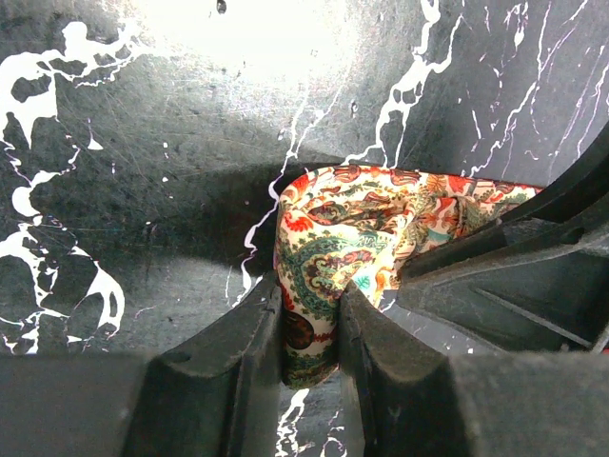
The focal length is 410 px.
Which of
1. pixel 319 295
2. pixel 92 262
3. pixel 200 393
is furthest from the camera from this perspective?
pixel 92 262

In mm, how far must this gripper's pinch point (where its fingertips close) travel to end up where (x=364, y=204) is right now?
37

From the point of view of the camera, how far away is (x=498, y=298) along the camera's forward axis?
0.168 metres

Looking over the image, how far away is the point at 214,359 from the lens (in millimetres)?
73

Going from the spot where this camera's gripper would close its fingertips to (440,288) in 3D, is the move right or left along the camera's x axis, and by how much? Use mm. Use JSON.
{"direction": "right", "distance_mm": 58}

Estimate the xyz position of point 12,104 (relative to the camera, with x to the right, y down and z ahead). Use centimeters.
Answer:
(-8.6, -3.7, 12.3)

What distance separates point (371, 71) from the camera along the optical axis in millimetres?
169

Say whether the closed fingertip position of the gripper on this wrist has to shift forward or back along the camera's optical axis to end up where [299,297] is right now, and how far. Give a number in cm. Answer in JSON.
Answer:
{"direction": "back", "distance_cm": 2.8}

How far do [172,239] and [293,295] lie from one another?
6.2cm

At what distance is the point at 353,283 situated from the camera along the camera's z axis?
126 millimetres

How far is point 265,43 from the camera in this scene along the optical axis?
14.7 centimetres

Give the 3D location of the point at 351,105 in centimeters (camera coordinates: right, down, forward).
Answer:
(2.0, -5.1, 17.1)

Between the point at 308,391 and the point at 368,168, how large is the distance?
0.129 m

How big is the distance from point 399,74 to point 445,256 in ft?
0.271

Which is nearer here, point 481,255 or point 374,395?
point 374,395

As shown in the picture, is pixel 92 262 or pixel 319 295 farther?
pixel 92 262

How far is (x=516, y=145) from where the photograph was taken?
222mm

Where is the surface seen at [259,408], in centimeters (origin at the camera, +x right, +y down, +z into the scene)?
(-1.0, 3.9, 8.9)

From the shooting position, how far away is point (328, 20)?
15.3 centimetres

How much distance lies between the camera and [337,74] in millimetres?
163

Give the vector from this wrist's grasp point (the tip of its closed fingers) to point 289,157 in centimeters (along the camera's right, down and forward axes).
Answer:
(-0.8, -4.8, 1.8)

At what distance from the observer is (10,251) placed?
138 millimetres

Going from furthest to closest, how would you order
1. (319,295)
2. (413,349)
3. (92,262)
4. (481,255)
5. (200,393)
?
1. (481,255)
2. (92,262)
3. (319,295)
4. (413,349)
5. (200,393)

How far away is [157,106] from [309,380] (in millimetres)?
104

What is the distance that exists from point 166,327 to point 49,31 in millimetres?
113

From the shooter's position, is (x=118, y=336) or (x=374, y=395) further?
(x=118, y=336)
